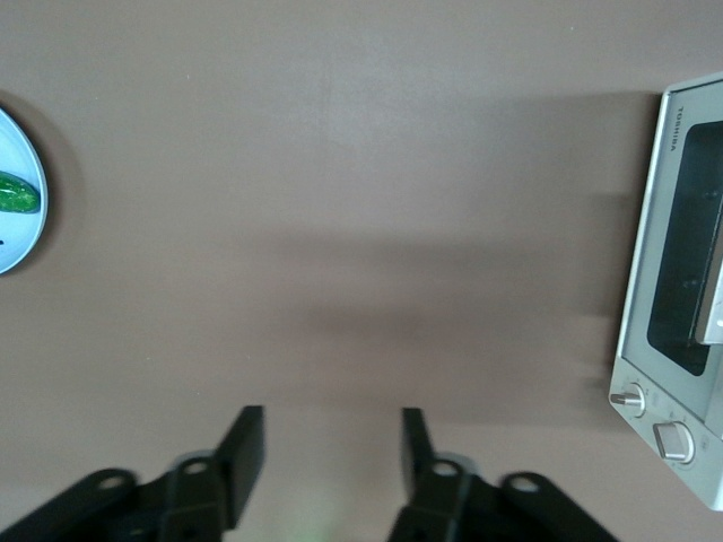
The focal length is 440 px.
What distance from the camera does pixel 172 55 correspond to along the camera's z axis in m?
0.480

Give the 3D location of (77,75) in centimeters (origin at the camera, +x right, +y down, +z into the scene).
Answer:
(-32.7, -22.3, 48.8)

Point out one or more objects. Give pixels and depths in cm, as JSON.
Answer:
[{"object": "oven door", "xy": [678, 296], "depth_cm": 42.7}]

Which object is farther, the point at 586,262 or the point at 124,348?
the point at 124,348

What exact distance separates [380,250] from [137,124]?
1.040 feet

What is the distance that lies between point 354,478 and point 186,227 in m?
0.403

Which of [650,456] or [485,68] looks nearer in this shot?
[485,68]

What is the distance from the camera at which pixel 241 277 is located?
539mm

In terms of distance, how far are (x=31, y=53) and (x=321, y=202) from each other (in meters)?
0.363

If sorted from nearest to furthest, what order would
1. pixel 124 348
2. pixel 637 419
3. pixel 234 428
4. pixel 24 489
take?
pixel 234 428
pixel 637 419
pixel 124 348
pixel 24 489

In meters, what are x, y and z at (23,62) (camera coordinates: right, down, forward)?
(-0.386, -0.236, 0.486)

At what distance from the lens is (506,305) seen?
0.537 m

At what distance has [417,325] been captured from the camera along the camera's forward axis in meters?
0.547

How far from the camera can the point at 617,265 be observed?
521mm

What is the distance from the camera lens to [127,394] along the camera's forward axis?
581mm

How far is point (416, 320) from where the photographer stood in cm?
54.5

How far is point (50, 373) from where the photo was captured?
57.7cm

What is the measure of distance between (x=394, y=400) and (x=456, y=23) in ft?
1.490
